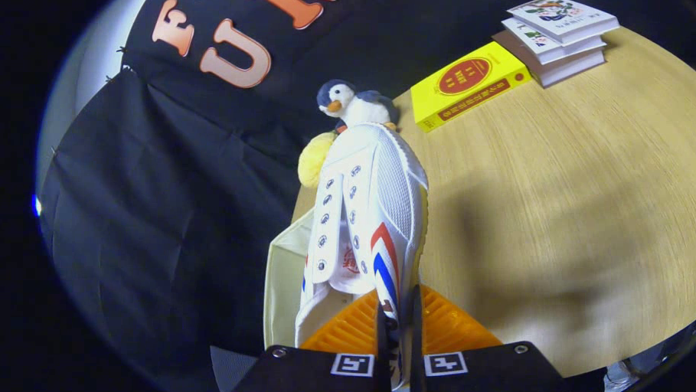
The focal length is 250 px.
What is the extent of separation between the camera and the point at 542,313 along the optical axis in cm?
18.2

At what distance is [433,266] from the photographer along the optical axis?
0.34 meters

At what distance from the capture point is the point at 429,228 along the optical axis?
0.38m

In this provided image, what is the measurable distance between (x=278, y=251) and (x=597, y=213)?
1.533ft

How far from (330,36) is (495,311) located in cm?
83.9

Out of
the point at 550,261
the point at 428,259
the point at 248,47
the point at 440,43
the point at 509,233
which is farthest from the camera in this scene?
the point at 248,47

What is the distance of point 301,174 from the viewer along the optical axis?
0.69 metres

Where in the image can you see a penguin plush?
[352, 103]

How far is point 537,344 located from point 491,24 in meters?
0.78

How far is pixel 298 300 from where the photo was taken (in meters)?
0.38

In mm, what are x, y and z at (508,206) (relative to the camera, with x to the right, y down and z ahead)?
(209, 18, 283)

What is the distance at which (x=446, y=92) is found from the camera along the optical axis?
1.482ft

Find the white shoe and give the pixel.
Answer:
[364, 222]

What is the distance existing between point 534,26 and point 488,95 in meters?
0.21

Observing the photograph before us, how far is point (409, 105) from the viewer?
0.60 metres

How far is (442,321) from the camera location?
0.311 feet

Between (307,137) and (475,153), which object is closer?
(475,153)

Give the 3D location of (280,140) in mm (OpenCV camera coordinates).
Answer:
(-333, -299, 1161)

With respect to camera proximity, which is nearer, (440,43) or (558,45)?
(558,45)
